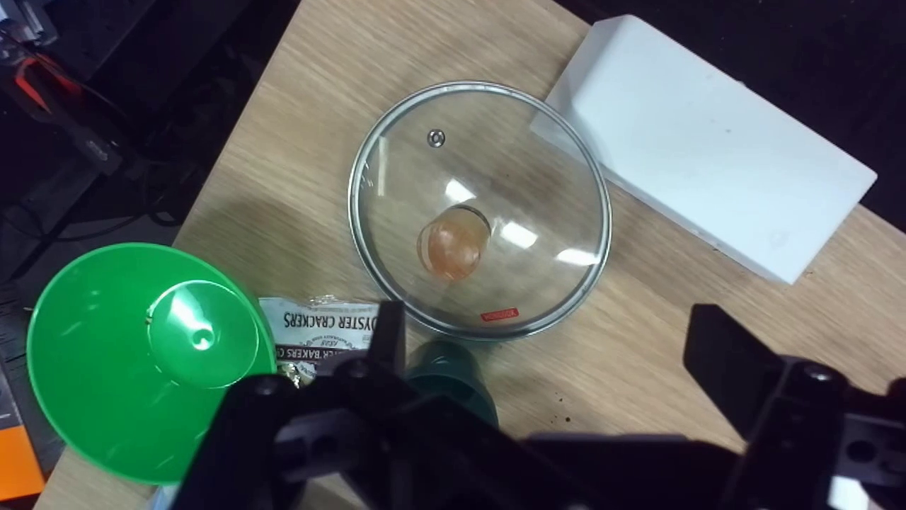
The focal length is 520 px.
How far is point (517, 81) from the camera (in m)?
0.353
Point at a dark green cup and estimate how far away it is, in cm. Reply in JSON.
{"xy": [447, 363], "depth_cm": 33.1}
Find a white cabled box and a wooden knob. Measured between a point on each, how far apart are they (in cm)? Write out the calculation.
White cabled box: pixel (708, 149), depth ≈ 29.8 cm
Wooden knob: pixel (455, 244), depth ≈ 28.7 cm
Offset across the image ≈ 15.5 cm
Depth offset = 29.8 - 28.7 = 1.1 cm
Total distance = √(offset across the image² + depth offset²) = √(15.5² + 1.1²) = 15.5 cm
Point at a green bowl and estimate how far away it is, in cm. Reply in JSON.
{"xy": [107, 361], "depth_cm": 35.6}
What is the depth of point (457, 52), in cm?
35.1
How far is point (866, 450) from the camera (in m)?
0.114
